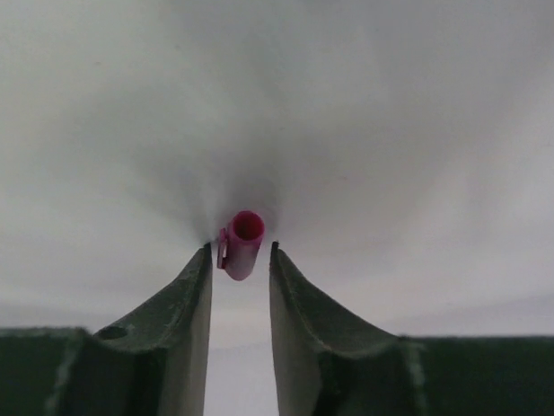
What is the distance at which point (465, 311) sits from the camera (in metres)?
0.523

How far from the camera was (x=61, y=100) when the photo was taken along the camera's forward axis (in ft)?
0.219

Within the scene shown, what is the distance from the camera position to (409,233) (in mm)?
180

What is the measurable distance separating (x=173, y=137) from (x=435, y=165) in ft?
0.251

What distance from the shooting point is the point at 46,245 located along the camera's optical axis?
13.1 cm

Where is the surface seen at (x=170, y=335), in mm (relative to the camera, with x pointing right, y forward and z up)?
(-19, 66, -22)

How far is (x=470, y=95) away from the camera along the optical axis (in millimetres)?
86

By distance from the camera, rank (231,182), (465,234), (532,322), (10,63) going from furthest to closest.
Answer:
(532,322) → (465,234) → (231,182) → (10,63)

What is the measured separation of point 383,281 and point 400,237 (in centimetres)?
11.7

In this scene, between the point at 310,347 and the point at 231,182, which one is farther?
the point at 231,182

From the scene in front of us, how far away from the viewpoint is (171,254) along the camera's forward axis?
162 millimetres

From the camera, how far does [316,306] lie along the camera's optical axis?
8.8cm

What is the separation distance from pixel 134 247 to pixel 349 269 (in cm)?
13.4

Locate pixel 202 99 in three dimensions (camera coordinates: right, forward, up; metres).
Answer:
(-0.014, 0.073, 0.021)

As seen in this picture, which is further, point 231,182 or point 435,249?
point 435,249

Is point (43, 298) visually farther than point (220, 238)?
Yes

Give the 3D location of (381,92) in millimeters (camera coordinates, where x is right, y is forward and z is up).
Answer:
(21, 80, 23)

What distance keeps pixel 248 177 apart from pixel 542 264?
0.304 meters

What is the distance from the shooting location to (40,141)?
77 mm

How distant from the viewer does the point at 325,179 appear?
11.4 centimetres

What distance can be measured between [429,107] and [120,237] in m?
0.106

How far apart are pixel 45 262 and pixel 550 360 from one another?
16.4cm

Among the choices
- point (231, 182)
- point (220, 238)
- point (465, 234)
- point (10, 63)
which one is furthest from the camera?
point (465, 234)
